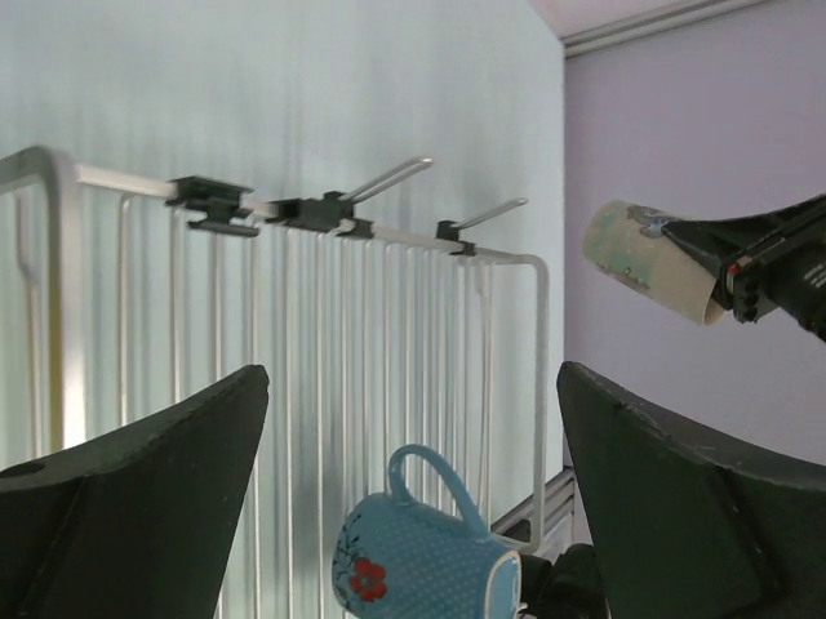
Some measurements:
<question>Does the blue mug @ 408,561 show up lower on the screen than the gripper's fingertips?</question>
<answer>Yes.</answer>
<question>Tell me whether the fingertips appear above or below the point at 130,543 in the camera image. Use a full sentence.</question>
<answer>The fingertips appear above the point at 130,543 in the camera image.</answer>
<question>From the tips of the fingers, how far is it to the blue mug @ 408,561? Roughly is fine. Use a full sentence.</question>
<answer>From the fingertips, the distance to the blue mug @ 408,561 comes to 21 cm.</answer>
